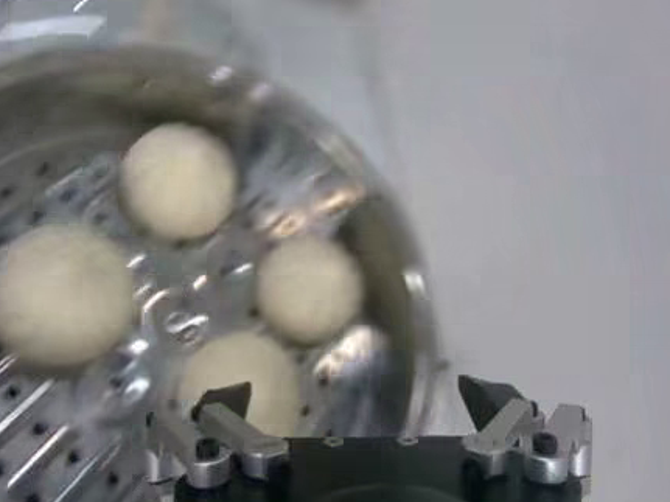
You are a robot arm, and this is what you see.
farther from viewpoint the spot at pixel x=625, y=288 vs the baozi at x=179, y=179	The spot at pixel x=625, y=288.
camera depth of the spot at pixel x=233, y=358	12.0 in.
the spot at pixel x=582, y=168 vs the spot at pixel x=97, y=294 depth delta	8.1 in.
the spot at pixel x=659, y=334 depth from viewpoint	15.5 in.
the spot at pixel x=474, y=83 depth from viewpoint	23.3 in.
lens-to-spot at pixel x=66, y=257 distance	10.3 in.
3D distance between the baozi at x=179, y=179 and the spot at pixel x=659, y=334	14.6 in.
